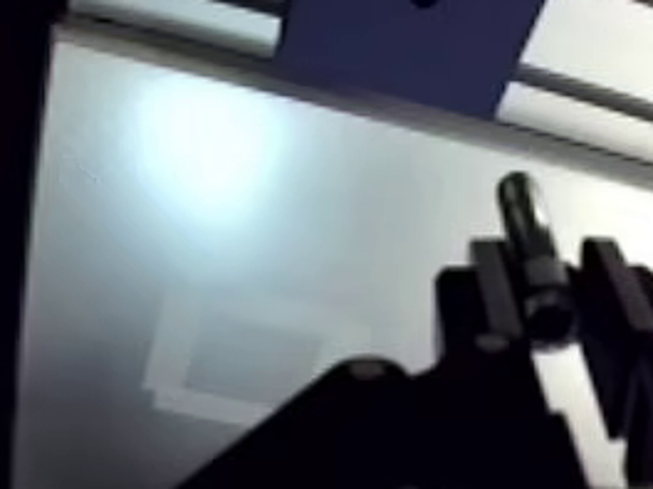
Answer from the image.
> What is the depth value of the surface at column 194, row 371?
473 millimetres.
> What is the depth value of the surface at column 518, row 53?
292 millimetres.
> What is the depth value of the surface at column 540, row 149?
392 millimetres.
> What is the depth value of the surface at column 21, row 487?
543 millimetres.
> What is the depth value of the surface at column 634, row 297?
150 millimetres.
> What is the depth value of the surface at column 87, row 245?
420 millimetres.
